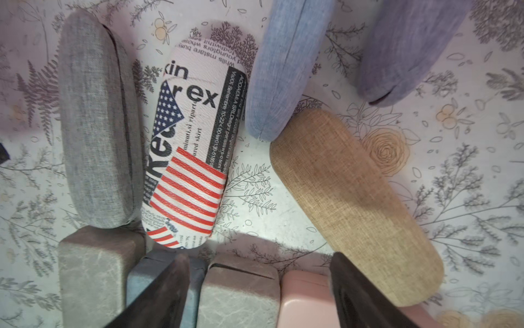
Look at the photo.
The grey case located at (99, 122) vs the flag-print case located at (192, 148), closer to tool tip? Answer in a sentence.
Closest is the flag-print case.
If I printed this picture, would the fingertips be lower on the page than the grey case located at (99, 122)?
Yes.
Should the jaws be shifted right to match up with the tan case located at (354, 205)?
Yes
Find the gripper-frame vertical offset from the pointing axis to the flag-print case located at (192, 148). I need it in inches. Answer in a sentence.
Go 1.3 inches up.
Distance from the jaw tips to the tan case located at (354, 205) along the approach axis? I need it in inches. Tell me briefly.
Around 1.9 inches to go.
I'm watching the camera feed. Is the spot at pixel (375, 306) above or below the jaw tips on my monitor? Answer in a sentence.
The spot at pixel (375, 306) appears below the jaw tips in the camera image.
